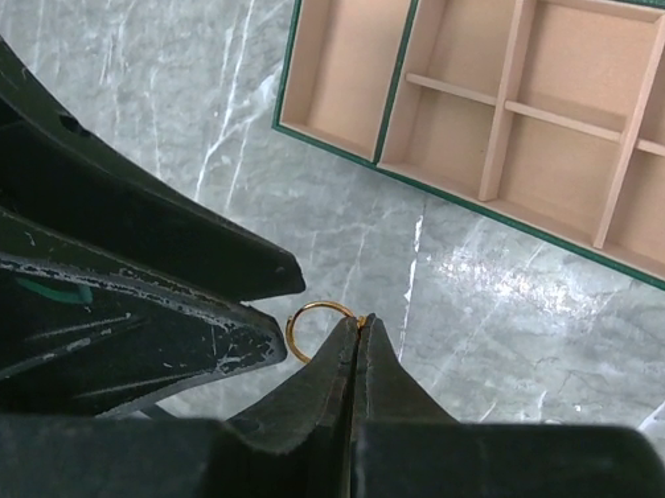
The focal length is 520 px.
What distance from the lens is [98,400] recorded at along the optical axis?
142 millimetres

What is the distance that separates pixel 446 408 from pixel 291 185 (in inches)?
5.95

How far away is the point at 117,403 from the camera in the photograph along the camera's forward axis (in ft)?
0.464

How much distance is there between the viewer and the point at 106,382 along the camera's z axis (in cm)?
14.1

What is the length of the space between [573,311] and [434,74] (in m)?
0.121

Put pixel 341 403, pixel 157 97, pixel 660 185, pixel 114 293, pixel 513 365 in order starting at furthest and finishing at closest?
pixel 157 97, pixel 513 365, pixel 660 185, pixel 114 293, pixel 341 403

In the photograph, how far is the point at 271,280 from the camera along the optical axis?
16.7 cm

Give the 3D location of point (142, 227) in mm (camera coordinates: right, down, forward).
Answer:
(-55, -6, 156)

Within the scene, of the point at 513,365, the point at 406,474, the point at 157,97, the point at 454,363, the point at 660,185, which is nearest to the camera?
the point at 406,474

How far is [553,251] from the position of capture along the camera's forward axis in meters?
0.215

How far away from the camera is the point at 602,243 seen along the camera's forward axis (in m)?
0.181

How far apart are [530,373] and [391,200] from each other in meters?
0.107

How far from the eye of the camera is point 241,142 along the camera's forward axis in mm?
326

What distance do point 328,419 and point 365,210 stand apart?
20.3cm

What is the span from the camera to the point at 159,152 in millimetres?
381

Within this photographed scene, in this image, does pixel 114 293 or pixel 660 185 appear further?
pixel 660 185

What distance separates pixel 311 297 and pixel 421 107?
13.0 centimetres

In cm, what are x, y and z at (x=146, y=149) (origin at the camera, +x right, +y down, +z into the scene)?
(-13.4, -7.1, 39.0)

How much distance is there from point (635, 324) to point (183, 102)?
0.299 metres

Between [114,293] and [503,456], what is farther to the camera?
[114,293]

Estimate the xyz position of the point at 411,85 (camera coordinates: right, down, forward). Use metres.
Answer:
(0.035, -0.072, 0.229)

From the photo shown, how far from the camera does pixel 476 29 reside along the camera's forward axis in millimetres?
217

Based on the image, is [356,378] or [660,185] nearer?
[356,378]
